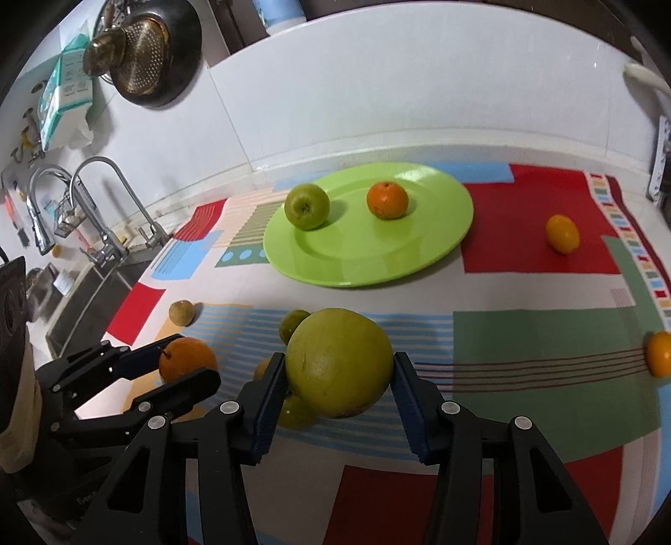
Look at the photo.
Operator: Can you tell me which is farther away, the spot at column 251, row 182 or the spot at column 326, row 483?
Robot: The spot at column 251, row 182 is further.
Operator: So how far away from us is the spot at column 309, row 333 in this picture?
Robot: I'd say 0.104 meters.
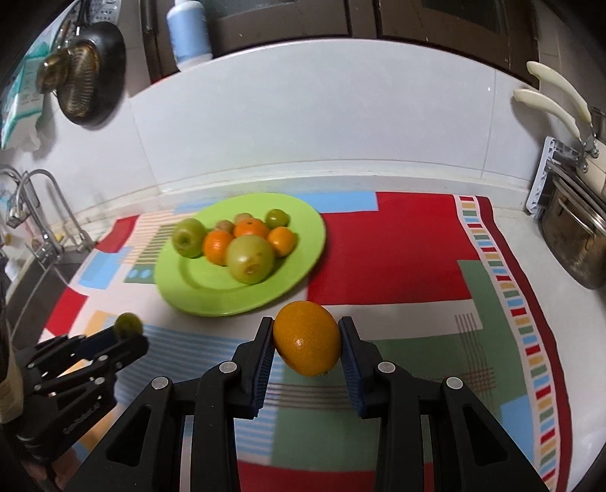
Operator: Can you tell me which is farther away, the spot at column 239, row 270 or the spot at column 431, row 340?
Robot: The spot at column 239, row 270 is further.
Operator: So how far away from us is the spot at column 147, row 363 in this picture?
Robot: I'd say 0.179 meters.
